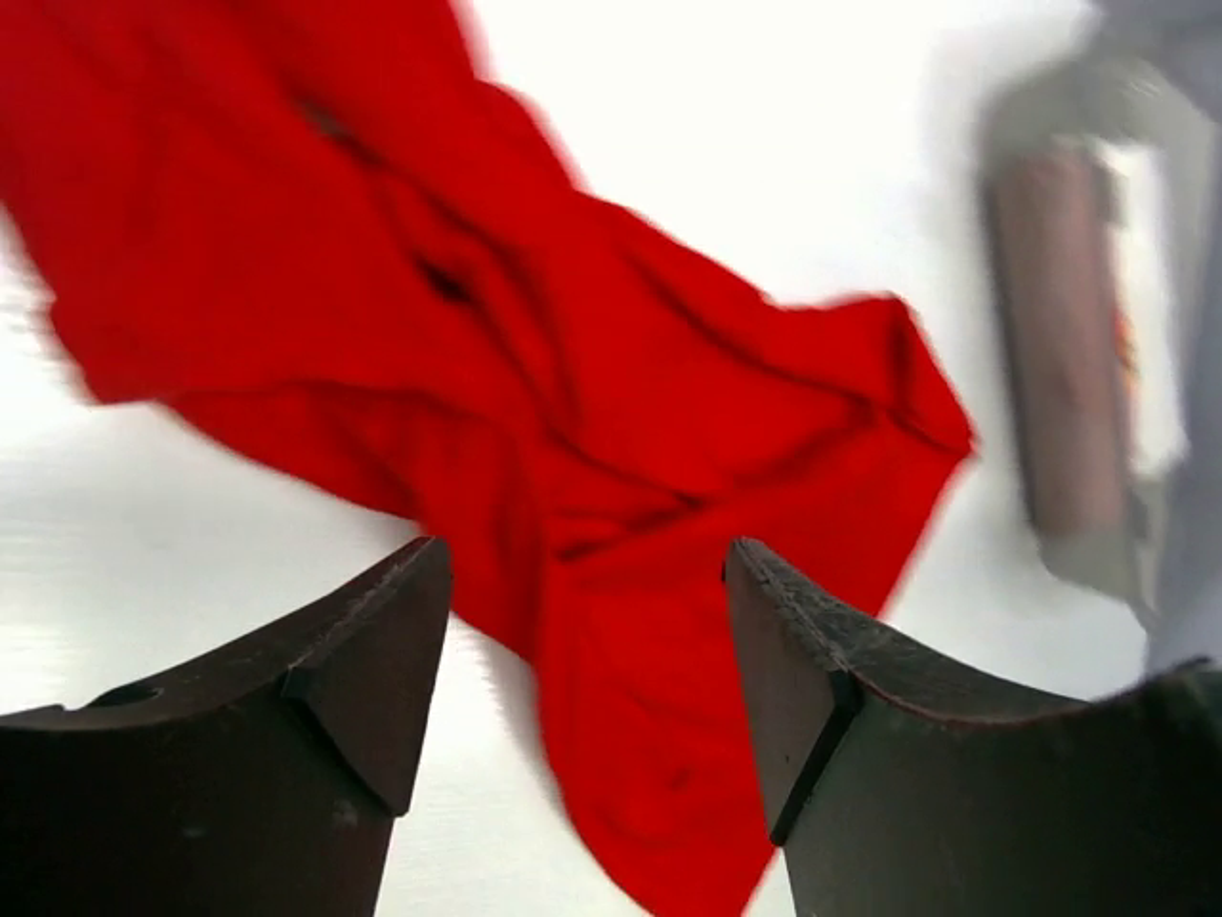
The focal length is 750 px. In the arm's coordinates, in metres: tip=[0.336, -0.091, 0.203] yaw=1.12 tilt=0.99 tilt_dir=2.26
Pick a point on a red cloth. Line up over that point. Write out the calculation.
Red cloth: pixel (384, 297)
Going straight down, the gripper lands at: (356, 500)
Error right in the image ≈ 0.005 m
Error up in the image ≈ 0.080 m
Image right, in the arm's axes = (cos(yaw), sin(yaw)) = (cos(1.12), sin(1.12)) = (0.436, 0.900)
Image up, in the arm's axes = (-sin(yaw), cos(yaw)) = (-0.900, 0.436)
Move = error right · image right + error up · image up = 0.005 · (0.436, 0.900) + 0.080 · (-0.900, 0.436) = (-0.070, 0.039) m
Target = tip + move = (0.336, -0.091) + (-0.070, 0.039) = (0.266, -0.052) m
Distance to move = √((-0.070)² + 0.039²) = 0.080 m
Already lined up (within 0.02 m)? 0.080 ≥ 0.02, so no
